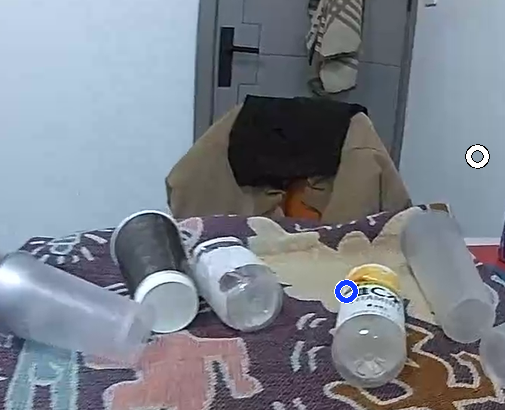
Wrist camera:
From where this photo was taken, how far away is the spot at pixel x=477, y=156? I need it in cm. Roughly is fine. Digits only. 148
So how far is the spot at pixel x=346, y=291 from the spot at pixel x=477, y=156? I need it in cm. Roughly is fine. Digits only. 128
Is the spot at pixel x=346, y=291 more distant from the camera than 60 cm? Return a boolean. false
